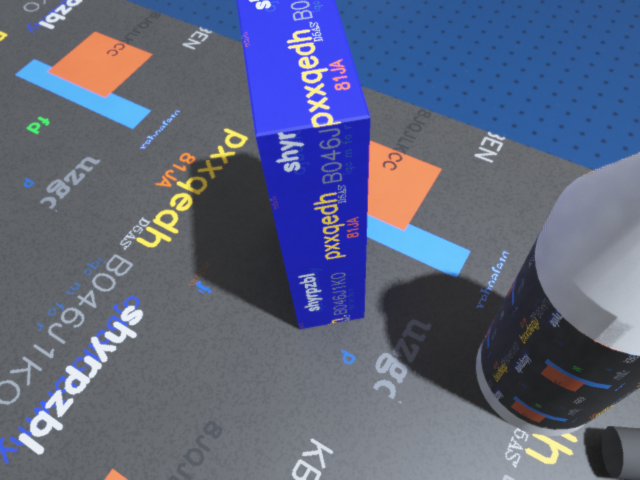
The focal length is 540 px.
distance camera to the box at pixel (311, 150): 19.7 centimetres.
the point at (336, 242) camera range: 25.3 centimetres.
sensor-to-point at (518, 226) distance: 36.1 centimetres.
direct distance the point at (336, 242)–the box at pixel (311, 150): 6.6 centimetres.
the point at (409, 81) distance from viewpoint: 140.6 centimetres.
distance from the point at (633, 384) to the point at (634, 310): 6.2 centimetres.
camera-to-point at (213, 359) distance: 32.4 centimetres.
